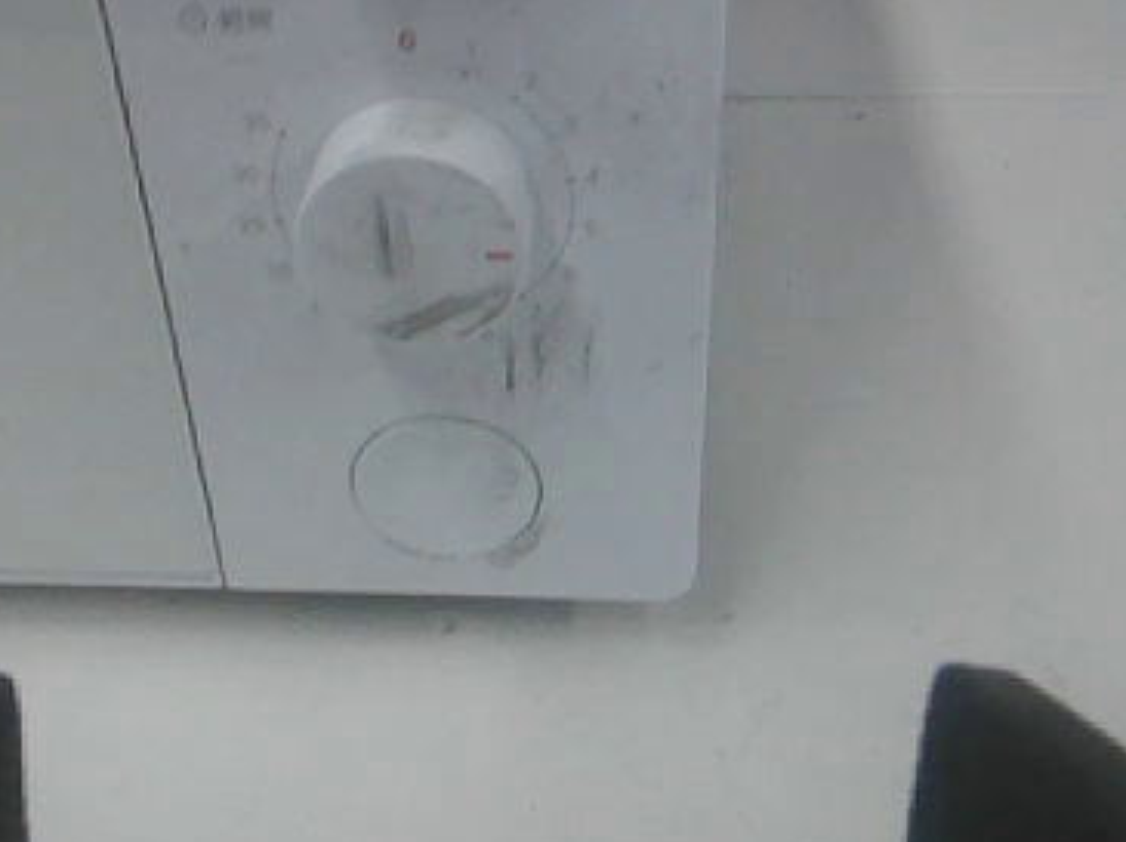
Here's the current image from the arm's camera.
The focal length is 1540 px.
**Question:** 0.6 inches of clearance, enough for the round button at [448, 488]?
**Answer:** No.

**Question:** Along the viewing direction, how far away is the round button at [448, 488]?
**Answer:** Around 11.3 inches.

